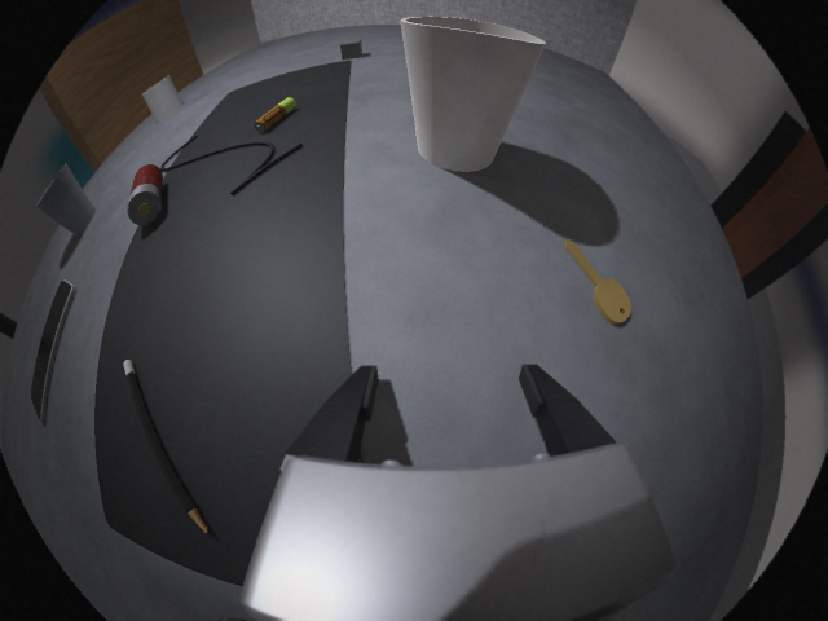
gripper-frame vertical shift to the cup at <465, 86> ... up: 0.12 meters
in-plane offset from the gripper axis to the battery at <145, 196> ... left: 0.23 meters / up: 0.09 meters
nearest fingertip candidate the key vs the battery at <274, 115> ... the key
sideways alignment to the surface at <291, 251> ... left: 0.08 meters
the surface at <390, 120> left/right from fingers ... left: 0.04 meters
